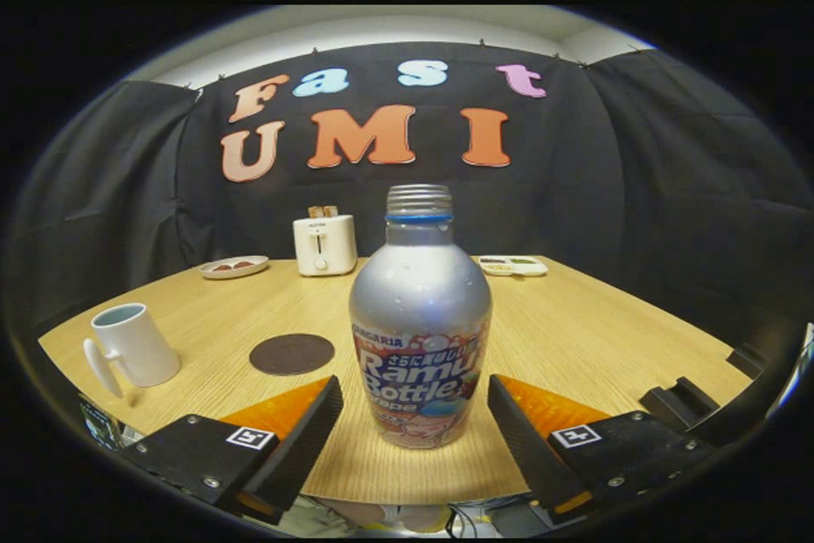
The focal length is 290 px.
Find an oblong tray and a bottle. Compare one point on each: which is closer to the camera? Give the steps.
Oblong tray: at (512, 265), depth: about 59.5 cm
Bottle: at (419, 306), depth: about 10.6 cm
Compare the depths: 10.6 < 59.5
Answer: bottle
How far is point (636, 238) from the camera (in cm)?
70.2
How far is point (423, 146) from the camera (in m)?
0.712
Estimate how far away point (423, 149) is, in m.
0.715
